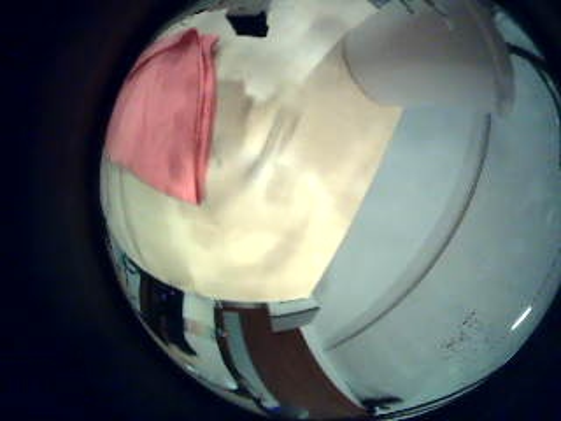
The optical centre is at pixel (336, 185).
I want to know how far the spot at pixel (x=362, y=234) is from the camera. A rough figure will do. 31 in
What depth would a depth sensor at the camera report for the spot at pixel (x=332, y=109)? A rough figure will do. 7 in
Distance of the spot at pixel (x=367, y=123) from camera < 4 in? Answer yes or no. no
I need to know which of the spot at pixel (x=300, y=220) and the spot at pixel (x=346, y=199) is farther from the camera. the spot at pixel (x=346, y=199)
